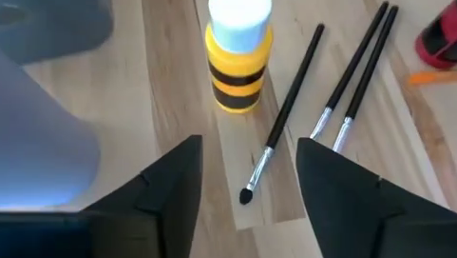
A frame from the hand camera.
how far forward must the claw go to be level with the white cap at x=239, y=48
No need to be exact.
Approximately 4cm.
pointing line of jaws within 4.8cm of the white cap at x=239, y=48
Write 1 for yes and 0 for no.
1
